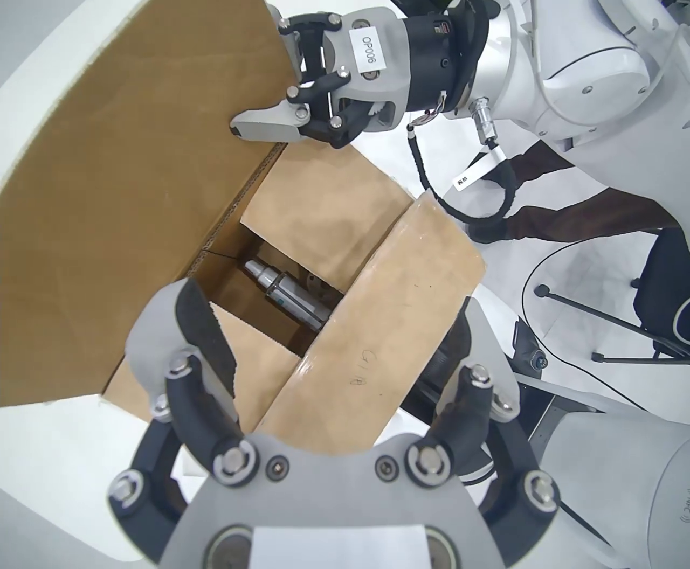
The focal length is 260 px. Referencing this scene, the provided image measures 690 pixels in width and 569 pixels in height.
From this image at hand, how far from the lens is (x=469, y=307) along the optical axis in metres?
0.11

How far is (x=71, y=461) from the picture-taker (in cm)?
33.1

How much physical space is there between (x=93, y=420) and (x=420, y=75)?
1.792 feet

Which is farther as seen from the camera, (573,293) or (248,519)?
(573,293)

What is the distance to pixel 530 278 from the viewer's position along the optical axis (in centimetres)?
119.4

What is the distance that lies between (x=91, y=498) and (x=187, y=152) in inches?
19.68

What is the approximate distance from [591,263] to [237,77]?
177.8 centimetres

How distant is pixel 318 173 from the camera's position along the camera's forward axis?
243 millimetres

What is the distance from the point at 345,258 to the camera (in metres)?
0.26

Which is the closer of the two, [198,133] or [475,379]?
[475,379]

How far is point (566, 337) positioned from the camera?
4.145ft

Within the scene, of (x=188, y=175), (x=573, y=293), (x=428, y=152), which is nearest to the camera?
(x=188, y=175)

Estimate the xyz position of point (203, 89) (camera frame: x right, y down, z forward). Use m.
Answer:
(-0.075, -0.111, 0.138)

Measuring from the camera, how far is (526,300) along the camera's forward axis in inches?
47.14

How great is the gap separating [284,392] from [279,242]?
5.50 inches

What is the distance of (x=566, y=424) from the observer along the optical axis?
0.43 meters

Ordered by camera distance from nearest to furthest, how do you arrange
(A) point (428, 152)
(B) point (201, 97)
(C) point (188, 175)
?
(B) point (201, 97) < (C) point (188, 175) < (A) point (428, 152)

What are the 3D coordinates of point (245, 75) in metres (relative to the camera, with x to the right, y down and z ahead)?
(-0.057, -0.133, 0.155)

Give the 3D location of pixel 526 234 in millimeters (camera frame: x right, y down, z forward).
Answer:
(758, -208, 996)

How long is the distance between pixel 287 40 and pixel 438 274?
22.2 cm

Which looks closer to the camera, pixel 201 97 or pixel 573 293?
pixel 201 97

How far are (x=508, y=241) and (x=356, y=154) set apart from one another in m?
1.21

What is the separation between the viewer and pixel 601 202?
700mm
